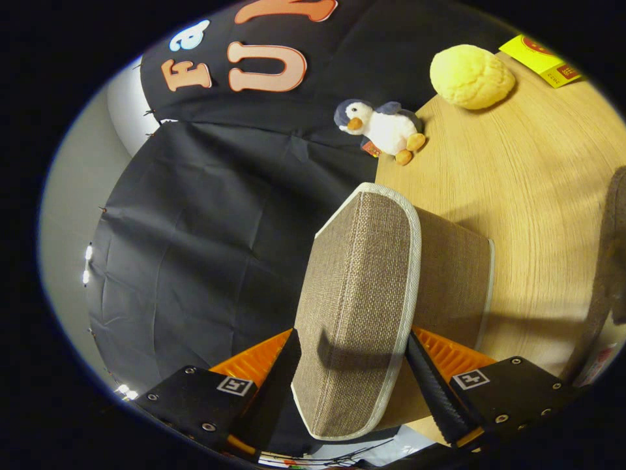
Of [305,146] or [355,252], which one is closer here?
[355,252]

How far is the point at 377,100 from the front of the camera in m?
0.594

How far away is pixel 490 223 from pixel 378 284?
178 millimetres

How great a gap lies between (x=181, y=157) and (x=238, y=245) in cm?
71.8

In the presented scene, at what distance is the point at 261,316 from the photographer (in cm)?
83.2

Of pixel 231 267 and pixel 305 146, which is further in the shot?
pixel 305 146

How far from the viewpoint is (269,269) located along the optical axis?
0.908 metres

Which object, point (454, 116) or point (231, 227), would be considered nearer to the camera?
point (454, 116)

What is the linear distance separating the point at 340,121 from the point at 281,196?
2.154 feet

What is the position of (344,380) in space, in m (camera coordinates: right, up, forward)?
(0.015, -0.106, 0.106)

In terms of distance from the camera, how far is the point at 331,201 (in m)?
1.096

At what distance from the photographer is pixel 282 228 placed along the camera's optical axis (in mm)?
989

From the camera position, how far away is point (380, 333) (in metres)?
0.115

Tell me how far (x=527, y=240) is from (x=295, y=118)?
3.268 feet

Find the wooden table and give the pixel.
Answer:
(533,176)

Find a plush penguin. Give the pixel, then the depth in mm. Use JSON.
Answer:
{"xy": [383, 127], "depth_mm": 389}

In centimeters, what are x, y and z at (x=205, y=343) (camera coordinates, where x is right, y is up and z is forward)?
(-48.6, -50.9, 72.2)

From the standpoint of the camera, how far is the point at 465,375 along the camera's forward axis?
0.179ft

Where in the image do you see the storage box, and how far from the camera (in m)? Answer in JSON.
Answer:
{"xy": [451, 281], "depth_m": 0.148}

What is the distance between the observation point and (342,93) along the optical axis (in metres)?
0.611
